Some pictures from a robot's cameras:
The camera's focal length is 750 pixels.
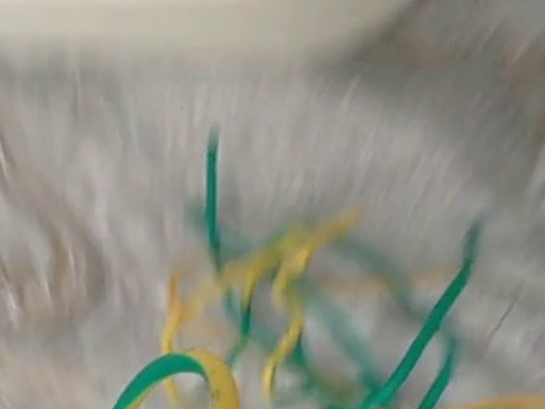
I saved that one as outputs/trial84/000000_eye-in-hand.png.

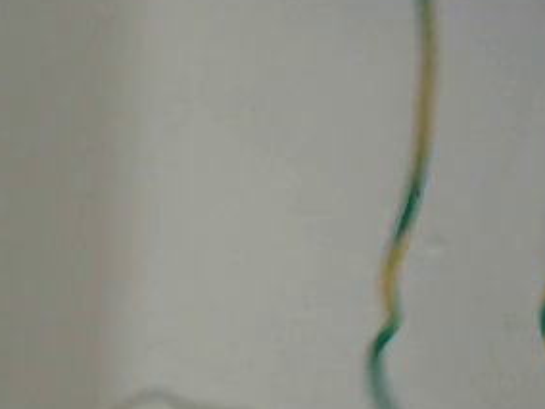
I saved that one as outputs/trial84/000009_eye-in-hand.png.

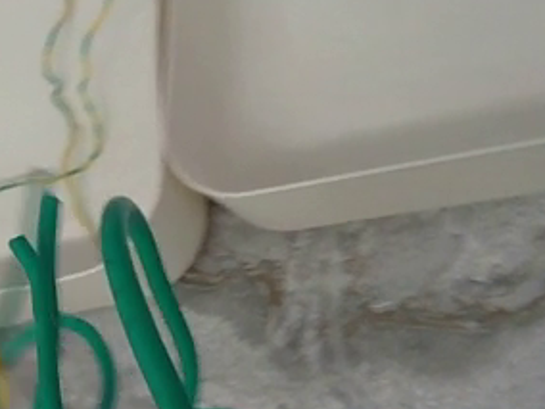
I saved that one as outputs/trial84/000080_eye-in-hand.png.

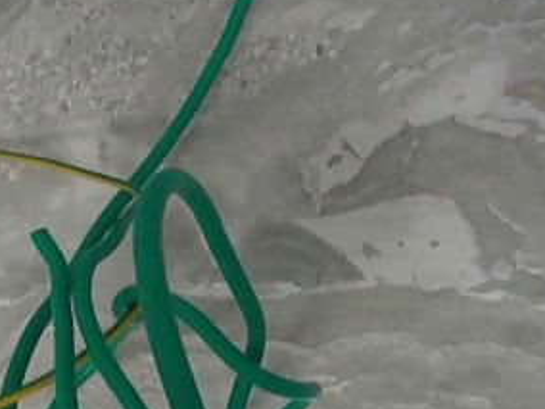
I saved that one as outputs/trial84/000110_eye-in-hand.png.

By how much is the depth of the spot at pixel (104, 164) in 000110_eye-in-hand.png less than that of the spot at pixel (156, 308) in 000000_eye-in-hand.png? 70 millimeters.
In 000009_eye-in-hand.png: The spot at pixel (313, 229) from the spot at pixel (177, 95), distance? 75 millimeters.
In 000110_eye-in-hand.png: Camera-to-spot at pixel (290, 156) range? 159 millimeters.
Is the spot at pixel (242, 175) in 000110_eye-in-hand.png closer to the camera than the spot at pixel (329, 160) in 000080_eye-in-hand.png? Yes.
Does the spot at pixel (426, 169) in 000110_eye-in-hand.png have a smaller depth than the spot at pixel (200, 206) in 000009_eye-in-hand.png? Yes.
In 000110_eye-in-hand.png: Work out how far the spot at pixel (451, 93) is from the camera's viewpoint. 155 millimeters.
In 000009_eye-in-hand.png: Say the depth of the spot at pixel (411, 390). 204 millimeters.
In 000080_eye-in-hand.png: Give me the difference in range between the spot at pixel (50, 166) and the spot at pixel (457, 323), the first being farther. 138 millimeters.
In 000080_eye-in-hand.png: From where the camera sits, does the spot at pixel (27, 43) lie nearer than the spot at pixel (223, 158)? No.
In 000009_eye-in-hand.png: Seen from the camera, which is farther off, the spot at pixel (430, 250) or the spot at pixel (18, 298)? The spot at pixel (18, 298).
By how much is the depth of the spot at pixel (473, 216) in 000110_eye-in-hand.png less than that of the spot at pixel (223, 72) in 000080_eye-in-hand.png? 325 millimeters.
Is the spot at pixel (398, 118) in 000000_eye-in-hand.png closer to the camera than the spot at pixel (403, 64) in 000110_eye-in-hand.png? No.
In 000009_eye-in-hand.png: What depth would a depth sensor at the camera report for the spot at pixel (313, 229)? 228 millimeters.
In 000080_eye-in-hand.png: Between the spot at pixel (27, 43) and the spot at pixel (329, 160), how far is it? 281 millimeters.
